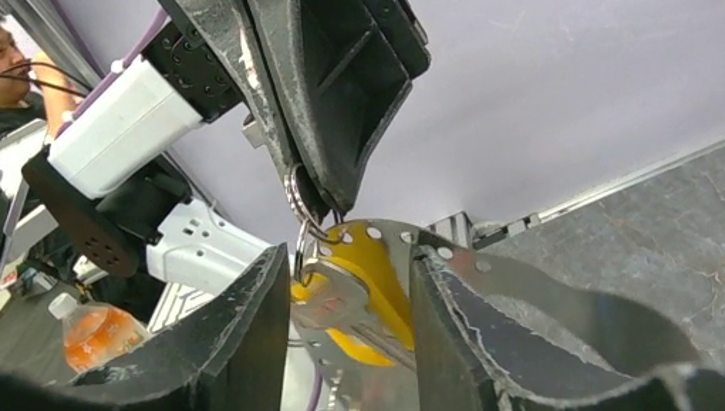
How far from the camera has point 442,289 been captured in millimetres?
113

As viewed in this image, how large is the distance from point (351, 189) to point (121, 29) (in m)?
0.63

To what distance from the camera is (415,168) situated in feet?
2.58

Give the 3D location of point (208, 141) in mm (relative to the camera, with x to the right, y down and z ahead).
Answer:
(-196, -82, 776)

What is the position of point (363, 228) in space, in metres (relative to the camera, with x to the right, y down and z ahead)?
(0.000, 0.006, 0.159)

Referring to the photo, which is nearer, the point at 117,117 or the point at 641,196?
the point at 117,117

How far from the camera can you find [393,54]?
8.28 inches

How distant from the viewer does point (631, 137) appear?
2.438 ft

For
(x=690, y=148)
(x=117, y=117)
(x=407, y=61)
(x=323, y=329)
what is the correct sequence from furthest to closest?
1. (x=690, y=148)
2. (x=117, y=117)
3. (x=407, y=61)
4. (x=323, y=329)

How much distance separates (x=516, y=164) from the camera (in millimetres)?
773

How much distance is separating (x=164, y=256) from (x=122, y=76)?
17.9 centimetres

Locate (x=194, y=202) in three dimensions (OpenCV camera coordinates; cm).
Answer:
(-14.5, -0.3, 52.8)

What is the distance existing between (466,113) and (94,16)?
17.60 inches

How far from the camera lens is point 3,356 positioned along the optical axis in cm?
356.1

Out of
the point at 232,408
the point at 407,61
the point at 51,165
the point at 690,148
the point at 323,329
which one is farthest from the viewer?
the point at 690,148

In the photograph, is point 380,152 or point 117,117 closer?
point 117,117

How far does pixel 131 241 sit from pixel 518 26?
463 mm

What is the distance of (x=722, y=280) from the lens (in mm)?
535

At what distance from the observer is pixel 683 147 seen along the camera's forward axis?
29.30 inches

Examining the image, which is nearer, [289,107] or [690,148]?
[289,107]

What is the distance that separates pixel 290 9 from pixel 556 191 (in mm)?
677

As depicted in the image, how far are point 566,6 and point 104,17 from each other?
1.696ft

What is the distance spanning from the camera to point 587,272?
2.051 feet
